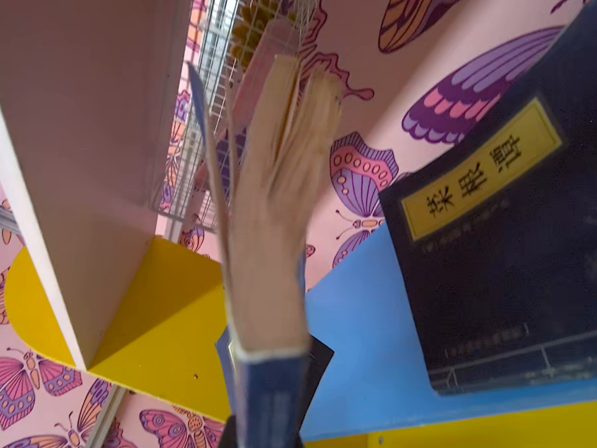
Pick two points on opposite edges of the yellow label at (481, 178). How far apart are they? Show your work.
Real size ≈ 2.6 cm
Opposite edges: (467, 158), (493, 194)
Size in the image = √((493 − 467)² + (194 − 158)²) = 44 px
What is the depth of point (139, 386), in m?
0.414
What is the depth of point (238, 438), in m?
0.063
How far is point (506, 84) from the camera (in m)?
0.367
